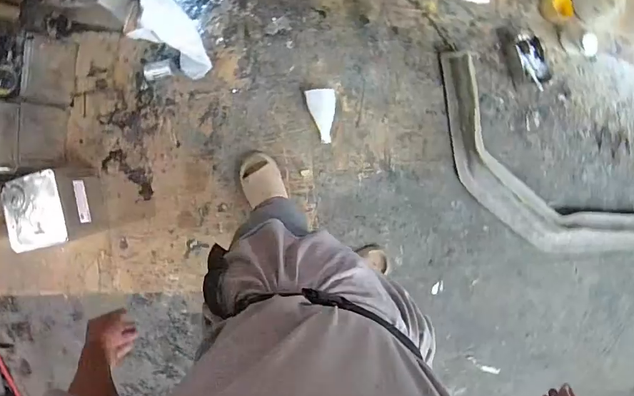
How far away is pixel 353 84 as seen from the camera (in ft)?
4.522

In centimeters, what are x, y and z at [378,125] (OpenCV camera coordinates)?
(20.3, -22.6, 138.7)

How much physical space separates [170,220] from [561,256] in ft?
4.575

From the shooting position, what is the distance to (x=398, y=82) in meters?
1.376

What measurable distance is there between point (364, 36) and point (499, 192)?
67.3 centimetres

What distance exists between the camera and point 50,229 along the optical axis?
112.9cm

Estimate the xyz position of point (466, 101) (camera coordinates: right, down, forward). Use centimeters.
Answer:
(49.6, -30.3, 134.3)

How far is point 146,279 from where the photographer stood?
1.456 metres

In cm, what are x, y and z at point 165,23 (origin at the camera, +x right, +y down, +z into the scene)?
(-47.3, -58.2, 130.2)

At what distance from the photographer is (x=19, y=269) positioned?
141.5 centimetres

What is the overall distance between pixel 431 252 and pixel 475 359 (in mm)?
442

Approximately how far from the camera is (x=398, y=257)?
1427 mm

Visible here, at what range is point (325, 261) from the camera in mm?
594

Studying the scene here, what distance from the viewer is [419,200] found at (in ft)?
4.661

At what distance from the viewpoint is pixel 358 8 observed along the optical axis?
4.457 feet
